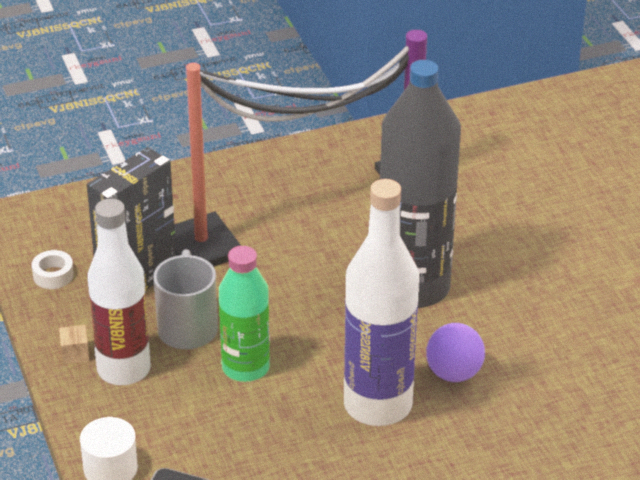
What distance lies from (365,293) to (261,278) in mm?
152

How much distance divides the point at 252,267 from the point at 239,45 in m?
1.76

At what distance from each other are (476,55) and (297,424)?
1542mm

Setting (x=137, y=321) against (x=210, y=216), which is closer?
(x=137, y=321)

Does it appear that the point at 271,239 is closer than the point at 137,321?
No

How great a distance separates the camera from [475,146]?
7.883 feet

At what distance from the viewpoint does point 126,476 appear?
6.384ft

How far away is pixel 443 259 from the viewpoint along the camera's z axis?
6.992ft

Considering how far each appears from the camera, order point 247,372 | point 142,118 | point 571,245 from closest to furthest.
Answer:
point 247,372 → point 571,245 → point 142,118

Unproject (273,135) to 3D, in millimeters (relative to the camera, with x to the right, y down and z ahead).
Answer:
(-87, -196, 3466)

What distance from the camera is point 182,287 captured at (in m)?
2.14

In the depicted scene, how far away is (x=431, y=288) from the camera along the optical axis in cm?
214.9

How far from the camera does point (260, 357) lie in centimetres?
205.3

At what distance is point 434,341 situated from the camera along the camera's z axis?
204.3 cm

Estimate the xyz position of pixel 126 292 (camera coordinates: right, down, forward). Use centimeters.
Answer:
(-20.7, 5.6, 197.9)

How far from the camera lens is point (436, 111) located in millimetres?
2008

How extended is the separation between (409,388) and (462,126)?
0.54 m
